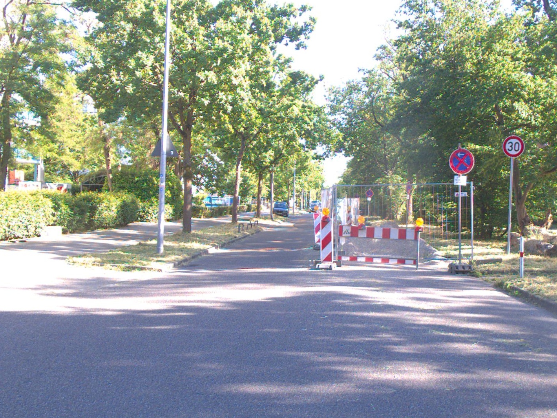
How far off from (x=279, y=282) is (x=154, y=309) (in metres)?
3.70

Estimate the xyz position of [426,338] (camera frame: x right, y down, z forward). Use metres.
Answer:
(1.73, 1.44, 7.40)

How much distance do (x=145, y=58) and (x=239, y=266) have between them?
27.3ft

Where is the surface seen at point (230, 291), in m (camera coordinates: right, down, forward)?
(-0.86, 1.41, 11.46)

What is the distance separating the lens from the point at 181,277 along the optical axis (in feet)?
46.6

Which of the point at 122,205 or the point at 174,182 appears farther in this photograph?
the point at 174,182

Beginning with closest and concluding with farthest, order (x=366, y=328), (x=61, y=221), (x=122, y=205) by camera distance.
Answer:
(x=366, y=328)
(x=61, y=221)
(x=122, y=205)

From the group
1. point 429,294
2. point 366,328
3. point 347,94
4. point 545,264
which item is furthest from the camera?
point 347,94

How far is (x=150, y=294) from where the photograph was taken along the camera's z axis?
37.6 ft

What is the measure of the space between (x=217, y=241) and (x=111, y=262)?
8481mm

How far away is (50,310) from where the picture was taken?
967 centimetres

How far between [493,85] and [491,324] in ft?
49.6

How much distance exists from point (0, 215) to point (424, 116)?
14422 mm

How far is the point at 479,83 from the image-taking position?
2285cm

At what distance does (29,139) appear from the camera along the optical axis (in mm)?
28133

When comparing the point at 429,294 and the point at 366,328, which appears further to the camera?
the point at 429,294

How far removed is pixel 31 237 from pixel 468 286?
1661cm

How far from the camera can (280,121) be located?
40790 mm

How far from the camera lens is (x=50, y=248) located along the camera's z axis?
1933 centimetres

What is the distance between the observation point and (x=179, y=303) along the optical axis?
33.2ft

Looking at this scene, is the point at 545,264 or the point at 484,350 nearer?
the point at 484,350

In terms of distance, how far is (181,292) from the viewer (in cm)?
1141

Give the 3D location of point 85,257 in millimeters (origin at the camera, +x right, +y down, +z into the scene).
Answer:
(-4882, 1181, 16232)
